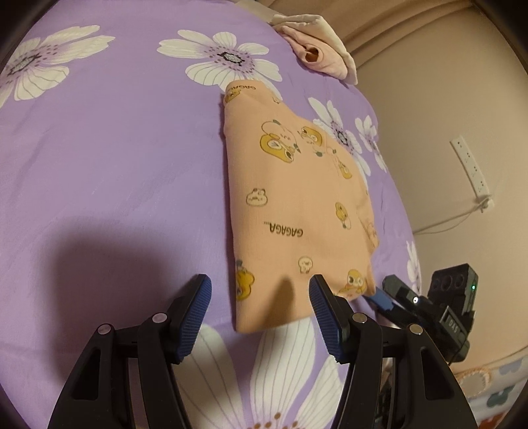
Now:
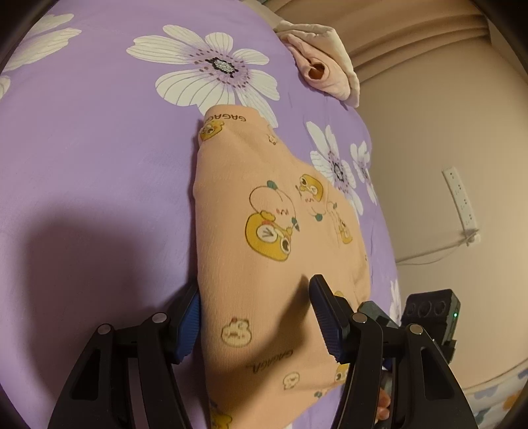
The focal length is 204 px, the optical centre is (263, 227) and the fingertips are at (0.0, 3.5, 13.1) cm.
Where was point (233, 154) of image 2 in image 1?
[248, 106]
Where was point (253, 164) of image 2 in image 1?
[262, 111]
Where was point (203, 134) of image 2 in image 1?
[227, 98]
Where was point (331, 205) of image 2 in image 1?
[330, 149]
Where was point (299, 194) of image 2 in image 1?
[301, 137]
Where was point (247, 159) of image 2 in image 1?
[258, 108]
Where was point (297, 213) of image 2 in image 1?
[298, 143]
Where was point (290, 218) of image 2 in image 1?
[292, 143]
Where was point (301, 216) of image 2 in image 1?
[303, 148]
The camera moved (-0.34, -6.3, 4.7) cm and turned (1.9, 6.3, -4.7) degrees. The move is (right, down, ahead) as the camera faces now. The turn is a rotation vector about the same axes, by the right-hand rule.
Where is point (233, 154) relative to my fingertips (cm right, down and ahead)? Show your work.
Match in image 1: (248, 106)
Lens distortion: too large to triangulate
Depth ≈ 12.1 cm
Right of the camera ≈ -1.8 cm
Down from the camera ≈ -4.6 cm
From the fingertips = (right, down, depth) - fingertips = (-1.8, -4.6, 12.1) - (0.0, 3.5, 13.1) = (-1.8, -8.1, -1.0) cm
Between the fingers? no
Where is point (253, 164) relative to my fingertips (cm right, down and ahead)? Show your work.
Match in image 1: (262, 111)
Lens distortion: too large to triangulate
Depth ≈ 12.5 cm
Right of the camera = (x - centre x) × depth / focal length = (253 - 263) × 12.5 / 204 = -0.6 cm
Down from the camera = (y - centre y) × depth / focal length = (164 - 227) × 12.5 / 204 = -3.9 cm
From the fingertips = (right, down, depth) - fingertips = (-0.6, -3.9, 12.5) - (0.0, 3.5, 13.1) = (-0.6, -7.4, -0.6) cm
Between the fingers? no
